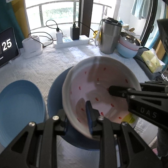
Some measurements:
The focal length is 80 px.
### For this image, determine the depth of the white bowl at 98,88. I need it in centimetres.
14.8 cm

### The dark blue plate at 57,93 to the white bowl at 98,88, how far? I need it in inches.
3.0 in

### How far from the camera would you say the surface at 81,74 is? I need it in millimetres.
124 mm

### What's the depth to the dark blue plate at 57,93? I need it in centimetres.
12.6 cm

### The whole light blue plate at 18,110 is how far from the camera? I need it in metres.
0.152 m

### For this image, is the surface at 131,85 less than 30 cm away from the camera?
Yes

